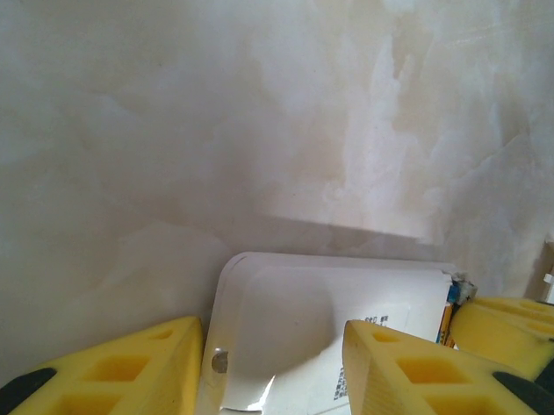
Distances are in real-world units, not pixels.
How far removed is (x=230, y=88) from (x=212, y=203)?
0.030 metres

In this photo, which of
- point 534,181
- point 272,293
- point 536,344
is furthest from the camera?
point 534,181

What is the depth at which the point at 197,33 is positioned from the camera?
8.0 centimetres

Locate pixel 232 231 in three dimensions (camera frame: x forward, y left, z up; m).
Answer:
(0.094, 0.012, -0.006)

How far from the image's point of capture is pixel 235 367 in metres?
0.083

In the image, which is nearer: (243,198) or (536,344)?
(243,198)

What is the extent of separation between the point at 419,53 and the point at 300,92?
0.058 metres

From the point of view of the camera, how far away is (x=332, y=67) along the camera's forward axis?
0.343ft

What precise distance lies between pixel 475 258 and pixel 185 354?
16.5 centimetres

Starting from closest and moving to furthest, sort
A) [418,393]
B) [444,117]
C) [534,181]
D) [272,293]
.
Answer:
1. [418,393]
2. [272,293]
3. [444,117]
4. [534,181]

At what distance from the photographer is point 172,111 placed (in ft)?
0.261

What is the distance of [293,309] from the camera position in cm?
8.9

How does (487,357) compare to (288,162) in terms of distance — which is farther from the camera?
(487,357)

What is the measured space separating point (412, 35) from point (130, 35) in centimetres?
9.8

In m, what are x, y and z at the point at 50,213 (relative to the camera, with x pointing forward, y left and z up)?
(0.069, 0.046, -0.001)

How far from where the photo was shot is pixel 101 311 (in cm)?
7.8

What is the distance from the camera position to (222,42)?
84mm

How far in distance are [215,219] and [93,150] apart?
33mm

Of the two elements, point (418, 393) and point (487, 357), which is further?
point (487, 357)

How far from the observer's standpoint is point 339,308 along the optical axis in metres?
0.099

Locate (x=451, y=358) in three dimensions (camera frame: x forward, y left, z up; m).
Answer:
(0.069, -0.035, -0.030)

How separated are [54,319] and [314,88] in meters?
0.089

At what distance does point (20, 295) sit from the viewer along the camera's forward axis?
6.8cm
